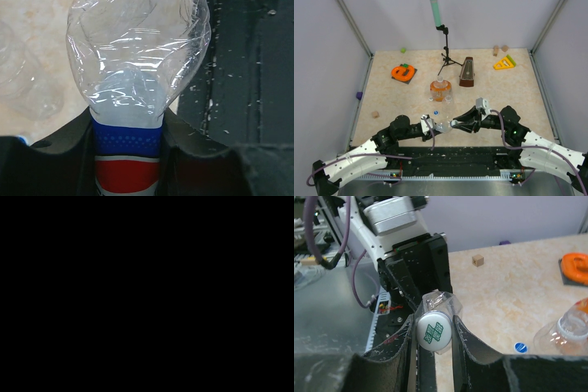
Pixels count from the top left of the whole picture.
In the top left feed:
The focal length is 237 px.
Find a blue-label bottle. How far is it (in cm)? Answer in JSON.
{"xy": [139, 30], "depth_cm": 9.4}
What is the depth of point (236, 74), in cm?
32.2
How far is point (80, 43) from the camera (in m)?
0.09
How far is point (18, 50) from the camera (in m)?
0.22
